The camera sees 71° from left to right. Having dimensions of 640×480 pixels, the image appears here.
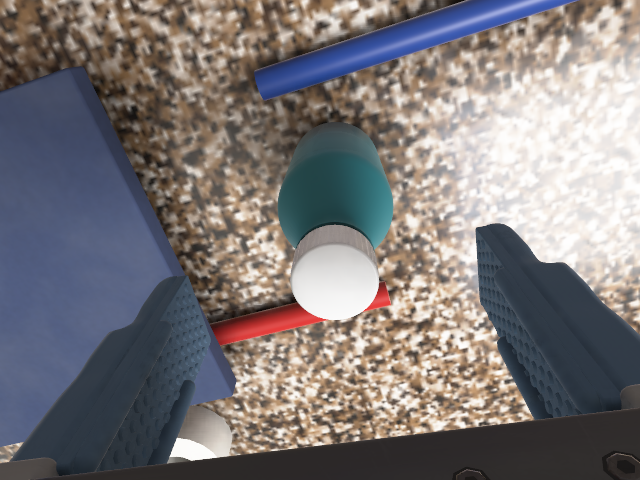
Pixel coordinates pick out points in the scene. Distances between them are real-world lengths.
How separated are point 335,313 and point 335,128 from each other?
0.14 metres

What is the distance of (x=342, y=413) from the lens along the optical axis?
0.38m

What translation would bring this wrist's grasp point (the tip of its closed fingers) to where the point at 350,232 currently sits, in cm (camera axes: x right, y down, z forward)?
(0.6, -1.9, 0.3)

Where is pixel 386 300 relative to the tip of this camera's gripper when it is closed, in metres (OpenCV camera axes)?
(0.042, 0.026, 0.163)

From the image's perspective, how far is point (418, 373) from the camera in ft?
1.19

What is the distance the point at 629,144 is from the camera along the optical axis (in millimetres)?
285

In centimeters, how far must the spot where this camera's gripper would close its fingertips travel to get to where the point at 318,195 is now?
4.7

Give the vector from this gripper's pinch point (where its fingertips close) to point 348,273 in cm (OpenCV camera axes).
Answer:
(0.5, -0.5, -0.4)

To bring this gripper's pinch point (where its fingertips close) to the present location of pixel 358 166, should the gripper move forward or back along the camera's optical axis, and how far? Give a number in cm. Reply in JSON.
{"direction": "forward", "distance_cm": 4.6}

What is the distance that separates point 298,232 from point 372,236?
3.0cm

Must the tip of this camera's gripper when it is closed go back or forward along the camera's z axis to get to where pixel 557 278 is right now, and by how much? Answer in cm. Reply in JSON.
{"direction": "back", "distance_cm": 4.6}

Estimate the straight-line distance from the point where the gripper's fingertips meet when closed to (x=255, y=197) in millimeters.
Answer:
169

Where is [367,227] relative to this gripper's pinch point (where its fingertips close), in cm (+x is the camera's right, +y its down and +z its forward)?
(1.4, -2.1, 2.7)

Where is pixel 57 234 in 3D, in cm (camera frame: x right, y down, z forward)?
(-16.4, -0.3, 28.1)

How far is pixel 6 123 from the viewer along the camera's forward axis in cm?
25.3

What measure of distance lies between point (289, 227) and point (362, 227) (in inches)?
1.42

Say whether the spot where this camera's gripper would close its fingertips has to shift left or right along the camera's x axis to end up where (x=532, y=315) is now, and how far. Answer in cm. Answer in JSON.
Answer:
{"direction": "right", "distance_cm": 4.1}

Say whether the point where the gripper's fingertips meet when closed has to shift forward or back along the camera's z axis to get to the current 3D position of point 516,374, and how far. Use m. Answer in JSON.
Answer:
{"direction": "back", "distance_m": 0.039}

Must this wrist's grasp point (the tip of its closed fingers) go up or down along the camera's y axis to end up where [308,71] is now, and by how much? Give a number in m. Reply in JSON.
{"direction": "up", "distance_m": 0.112}

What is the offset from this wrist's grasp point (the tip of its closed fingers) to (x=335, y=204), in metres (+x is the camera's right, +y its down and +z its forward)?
(0.001, -0.030, 0.025)
